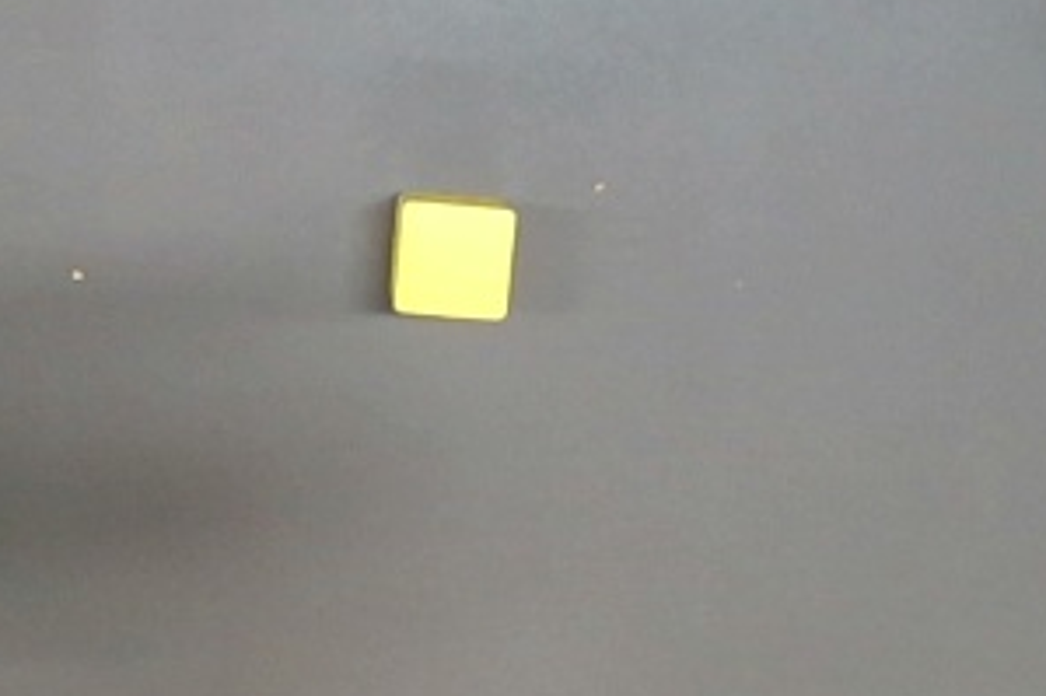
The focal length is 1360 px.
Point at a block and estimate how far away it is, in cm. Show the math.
Position in the image: (456, 257)
Opposite edges: (390, 253), (515, 262)
Size in the image = √((515 − 390)² + (262 − 253)²) = 125 px
Physical size ≈ 5.5 cm
Distance from the camera = focal length × physical size / size in the image = 1360 × 5.5 / 125 = 59.8 cm
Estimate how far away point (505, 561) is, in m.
0.67
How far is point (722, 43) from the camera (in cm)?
62.1
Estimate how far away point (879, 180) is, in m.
0.64
